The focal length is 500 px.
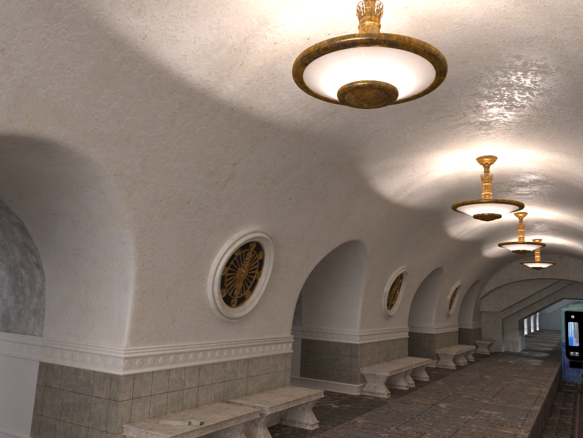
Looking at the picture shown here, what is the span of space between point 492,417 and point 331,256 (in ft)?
12.9

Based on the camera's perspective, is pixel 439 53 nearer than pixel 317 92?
Yes

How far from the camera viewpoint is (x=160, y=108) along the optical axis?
4.19 metres

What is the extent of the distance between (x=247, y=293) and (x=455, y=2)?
425 centimetres

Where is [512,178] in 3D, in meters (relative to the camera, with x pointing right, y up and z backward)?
(3.80, 0.69, -8.67)

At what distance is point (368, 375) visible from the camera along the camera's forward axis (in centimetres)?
995

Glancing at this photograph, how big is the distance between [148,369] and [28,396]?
151cm

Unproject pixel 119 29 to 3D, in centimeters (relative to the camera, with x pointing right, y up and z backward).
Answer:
(-117, 129, -344)

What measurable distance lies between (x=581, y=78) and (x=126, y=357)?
4848mm

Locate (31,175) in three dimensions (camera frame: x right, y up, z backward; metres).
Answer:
(-2.37, 0.39, -4.61)

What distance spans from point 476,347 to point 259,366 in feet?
53.7

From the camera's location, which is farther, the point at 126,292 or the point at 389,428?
the point at 389,428

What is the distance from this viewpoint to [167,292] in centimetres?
537

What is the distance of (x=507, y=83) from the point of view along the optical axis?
4928 millimetres

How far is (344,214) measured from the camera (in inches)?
307

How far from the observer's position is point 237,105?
465cm

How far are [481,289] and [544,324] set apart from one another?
38141 millimetres

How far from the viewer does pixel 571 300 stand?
51.5 m

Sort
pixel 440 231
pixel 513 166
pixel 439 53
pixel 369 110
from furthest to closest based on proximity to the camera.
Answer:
pixel 440 231
pixel 513 166
pixel 369 110
pixel 439 53

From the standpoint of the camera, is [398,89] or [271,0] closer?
[398,89]

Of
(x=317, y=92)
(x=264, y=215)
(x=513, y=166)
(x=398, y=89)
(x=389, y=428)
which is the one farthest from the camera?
(x=513, y=166)

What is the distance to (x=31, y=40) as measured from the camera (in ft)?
10.4

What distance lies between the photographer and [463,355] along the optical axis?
53.6ft
